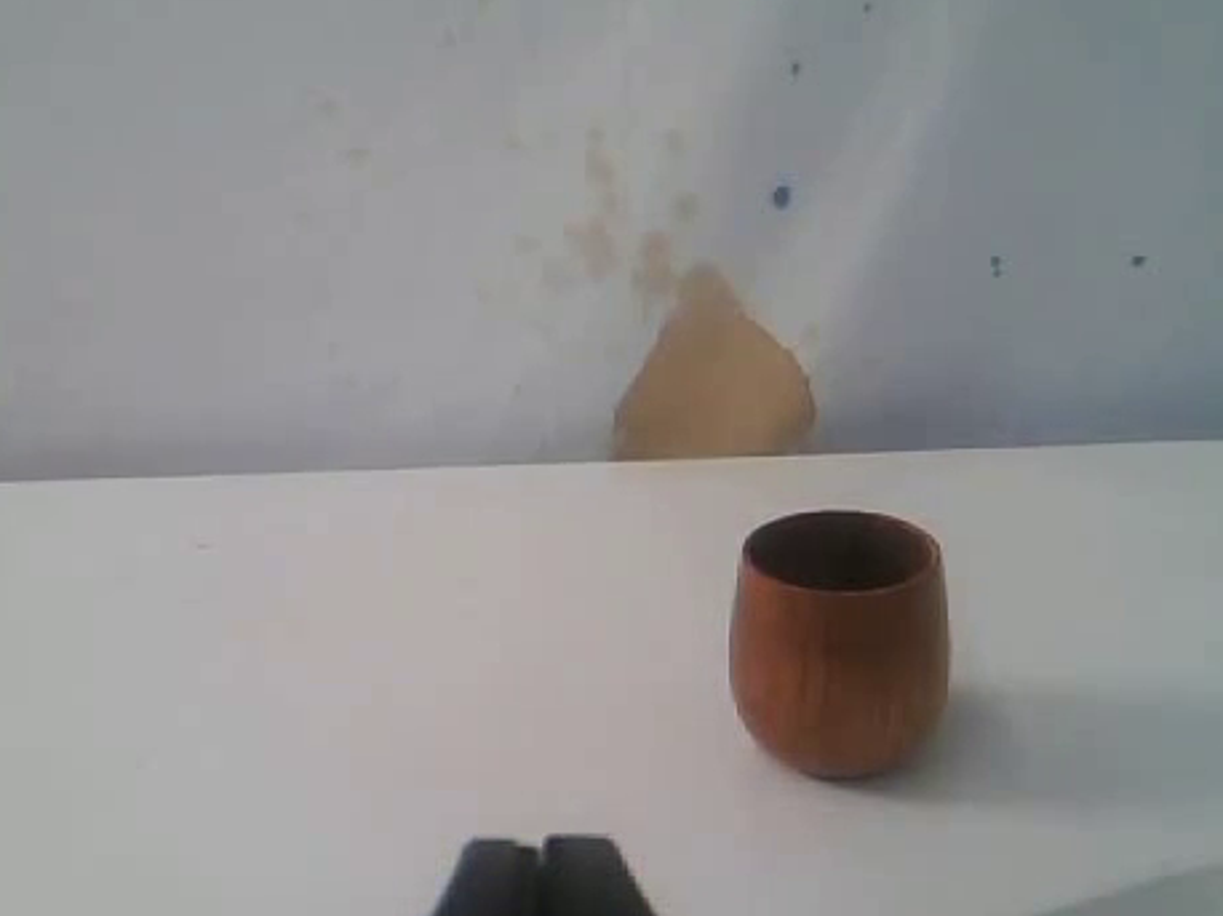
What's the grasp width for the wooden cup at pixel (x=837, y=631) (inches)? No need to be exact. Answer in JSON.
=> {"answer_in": 3}
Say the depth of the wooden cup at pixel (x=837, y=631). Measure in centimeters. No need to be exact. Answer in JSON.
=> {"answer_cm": 42}
